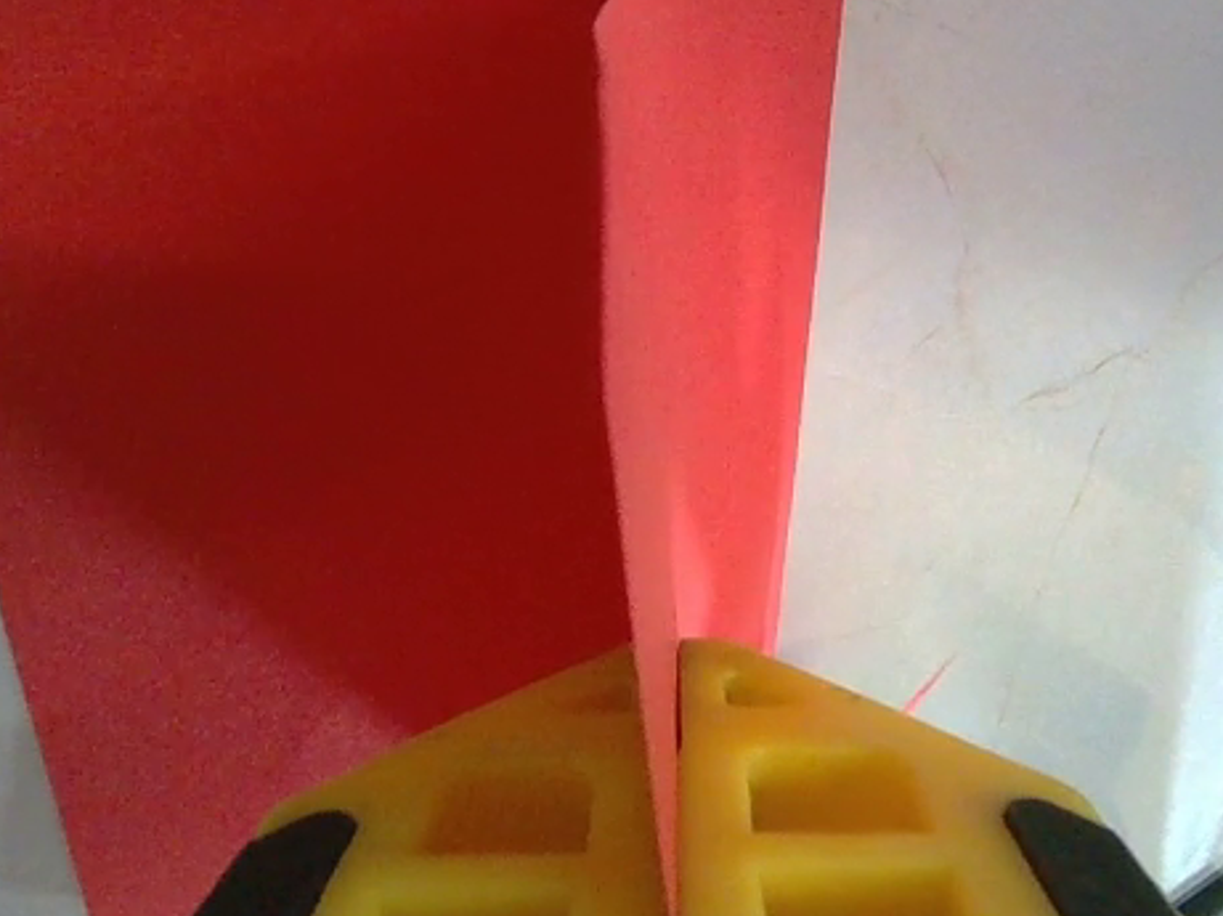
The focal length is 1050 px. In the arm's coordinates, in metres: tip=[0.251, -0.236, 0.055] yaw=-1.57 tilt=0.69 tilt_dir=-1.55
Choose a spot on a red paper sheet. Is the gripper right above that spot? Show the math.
Red paper sheet: pixel (263, 335)
Spot straight below the gripper: (482, 519)
Error right in the image: about -0.019 m
Error up in the image: about 0.029 m
Image right, in the arm's axes = (cos(yaw), sin(yaw)) = (cos(-1.57), sin(-1.57)) = (0.001, -1.000)
Image up, in the arm's axes = (-sin(yaw), cos(yaw)) = (1.000, 0.001)
Move = error right * image right + error up * image up = -0.019 * (0.001, -1.000) + 0.029 * (1.000, 0.001) = (0.029, 0.019) m
New position = tip + move = (0.251, -0.236) + (0.029, 0.019) = (0.280, -0.217) m
Distance to move = sqrt(0.029^2 + 0.019^2) = 0.035 m
Lined up (within 0.02 m)? 0.035 >= 0.02, so no
